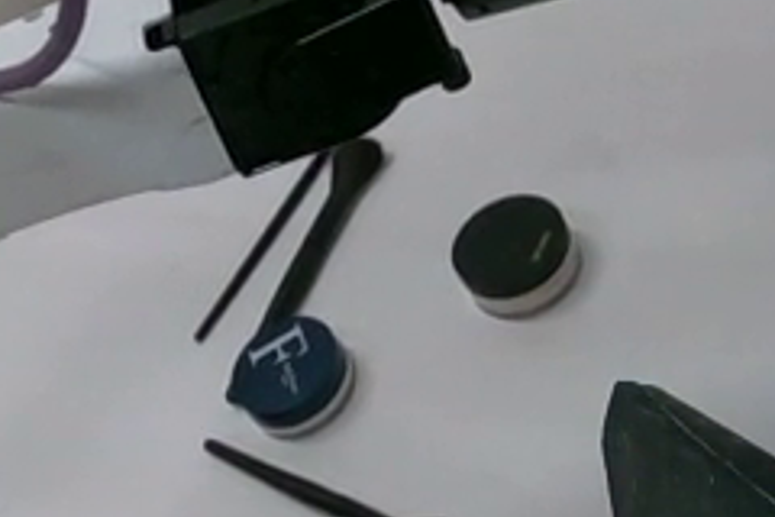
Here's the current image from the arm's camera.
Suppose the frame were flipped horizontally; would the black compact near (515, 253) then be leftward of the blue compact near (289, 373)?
yes
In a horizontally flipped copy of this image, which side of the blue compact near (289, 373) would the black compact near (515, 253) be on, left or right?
left
